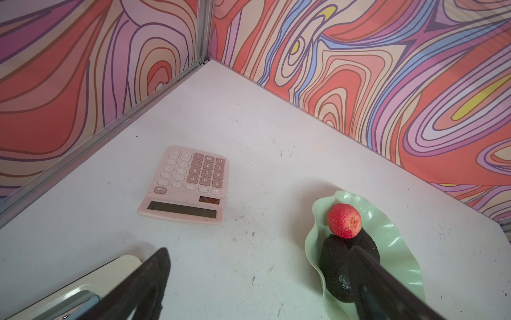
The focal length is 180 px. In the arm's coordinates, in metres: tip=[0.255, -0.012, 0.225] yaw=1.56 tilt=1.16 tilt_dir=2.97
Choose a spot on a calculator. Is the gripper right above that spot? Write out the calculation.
Calculator: pixel (185, 196)
Going straight down, the gripper lands at: (201, 290)
Error right in the picture ≈ -0.050 m
Error up in the picture ≈ 0.116 m
Picture right, in the arm's axes = (cos(yaw), sin(yaw)) = (cos(1.56), sin(1.56)) = (0.011, 1.000)
Picture up, in the arm's axes = (-sin(yaw), cos(yaw)) = (-1.000, 0.011)
Move = error right * picture right + error up * picture up = -0.050 * (0.011, 1.000) + 0.116 * (-1.000, 0.011) = (-0.117, -0.049) m
Target = tip + move = (0.255, -0.012) + (-0.117, -0.049) = (0.138, -0.061) m
Distance to move = sqrt((-0.117)^2 + (-0.049)^2) = 0.127 m
Lined up (within 0.02 m)? 0.127 >= 0.02, so no
